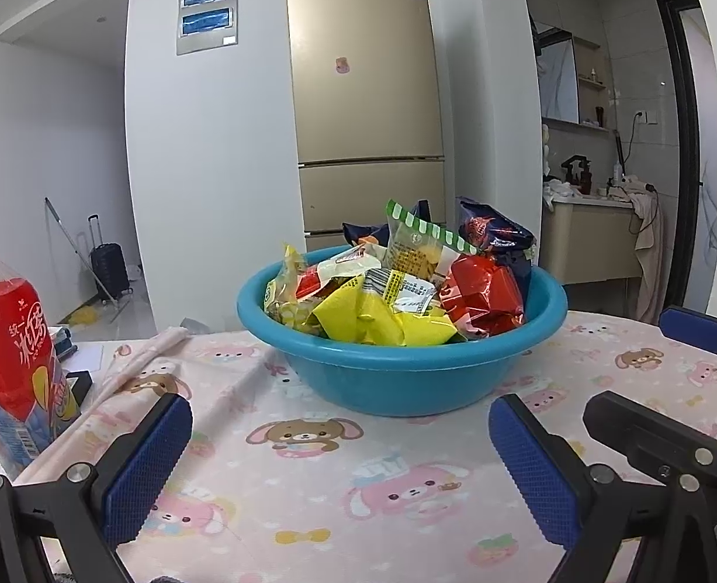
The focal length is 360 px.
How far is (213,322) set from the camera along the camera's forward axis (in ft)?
6.121

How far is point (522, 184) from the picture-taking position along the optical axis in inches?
53.34

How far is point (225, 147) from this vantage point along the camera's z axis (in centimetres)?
157.2

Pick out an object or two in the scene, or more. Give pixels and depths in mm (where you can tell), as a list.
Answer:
- snacks (399,283): 283 mm
- blue bowl (399,365): 227 mm
- pink cloth (317,489): 234 mm
- red drink bottle (10,348)

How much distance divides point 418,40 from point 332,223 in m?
0.763

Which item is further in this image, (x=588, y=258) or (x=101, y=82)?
(x=101, y=82)

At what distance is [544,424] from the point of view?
28.0 cm

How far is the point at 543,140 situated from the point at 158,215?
190.0cm

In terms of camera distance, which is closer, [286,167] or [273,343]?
[273,343]

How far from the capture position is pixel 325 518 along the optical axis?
208 millimetres

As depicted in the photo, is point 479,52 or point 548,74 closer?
point 479,52

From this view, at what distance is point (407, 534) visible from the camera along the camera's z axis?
193 mm

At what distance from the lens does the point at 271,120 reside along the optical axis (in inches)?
61.37

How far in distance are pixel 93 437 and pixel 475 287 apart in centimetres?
36.0

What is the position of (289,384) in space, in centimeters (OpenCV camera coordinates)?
(-7.3, 9.9, 36.8)

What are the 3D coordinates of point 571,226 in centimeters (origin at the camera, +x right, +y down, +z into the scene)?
(98.0, -29.6, 142.6)

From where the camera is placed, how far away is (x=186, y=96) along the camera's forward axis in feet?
4.744

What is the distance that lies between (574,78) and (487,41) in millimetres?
932
